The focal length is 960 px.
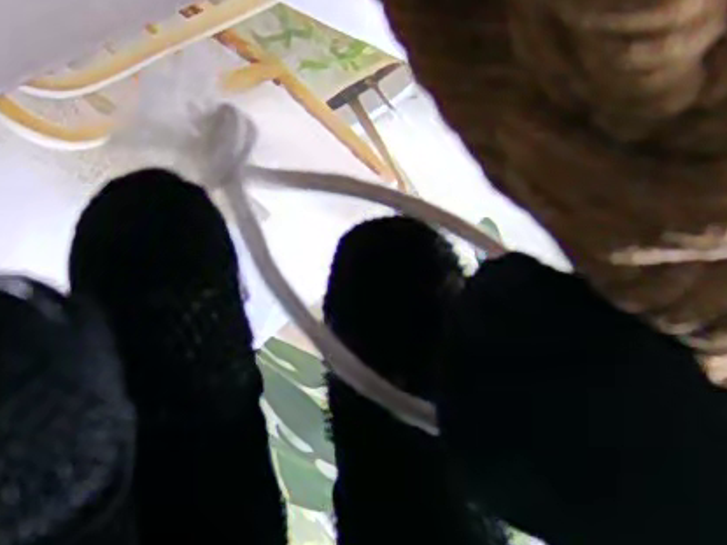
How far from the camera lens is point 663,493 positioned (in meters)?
0.076

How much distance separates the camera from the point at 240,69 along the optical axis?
0.664 m

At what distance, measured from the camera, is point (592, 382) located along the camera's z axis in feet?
0.280

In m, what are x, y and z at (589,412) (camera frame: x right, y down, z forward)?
(0.018, 0.012, 0.084)

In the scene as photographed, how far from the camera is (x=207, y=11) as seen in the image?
674 mm

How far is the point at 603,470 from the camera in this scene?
8.0 centimetres

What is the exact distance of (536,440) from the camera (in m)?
0.084

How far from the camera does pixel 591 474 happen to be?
0.264 feet

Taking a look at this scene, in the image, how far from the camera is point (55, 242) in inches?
20.67

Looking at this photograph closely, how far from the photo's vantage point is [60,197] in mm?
539
